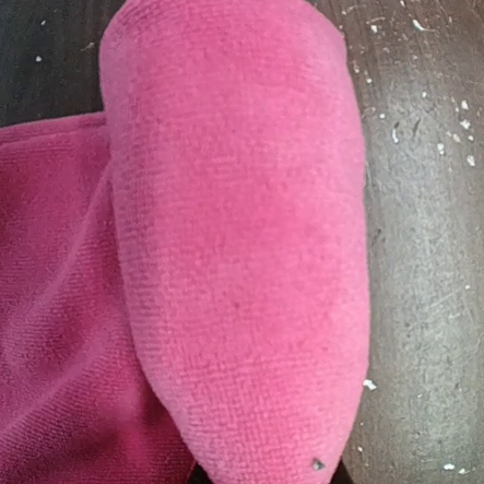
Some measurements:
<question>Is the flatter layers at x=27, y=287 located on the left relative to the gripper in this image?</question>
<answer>yes</answer>
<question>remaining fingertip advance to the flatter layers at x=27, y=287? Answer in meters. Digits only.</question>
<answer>0.018</answer>
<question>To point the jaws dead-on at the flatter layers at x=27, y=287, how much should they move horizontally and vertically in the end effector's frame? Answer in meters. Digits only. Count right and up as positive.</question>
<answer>-0.076, 0.031</answer>
